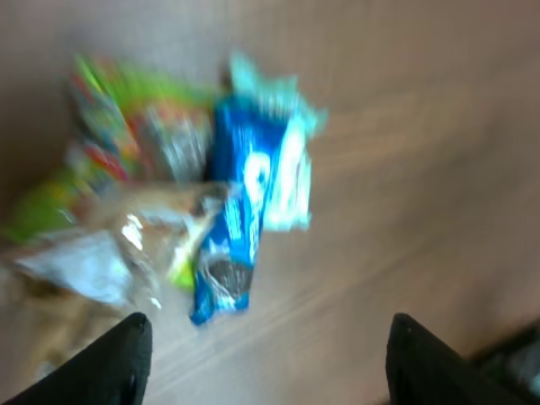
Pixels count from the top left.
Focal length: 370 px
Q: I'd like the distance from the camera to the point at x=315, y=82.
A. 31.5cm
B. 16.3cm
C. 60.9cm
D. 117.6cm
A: A. 31.5cm
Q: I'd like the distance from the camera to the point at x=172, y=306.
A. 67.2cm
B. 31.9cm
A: B. 31.9cm
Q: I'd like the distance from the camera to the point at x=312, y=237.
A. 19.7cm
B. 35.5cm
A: B. 35.5cm
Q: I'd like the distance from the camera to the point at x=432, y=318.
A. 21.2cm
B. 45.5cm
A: B. 45.5cm
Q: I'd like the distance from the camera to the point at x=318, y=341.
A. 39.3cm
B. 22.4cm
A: A. 39.3cm
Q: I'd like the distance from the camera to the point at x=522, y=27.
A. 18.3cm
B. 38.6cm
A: B. 38.6cm
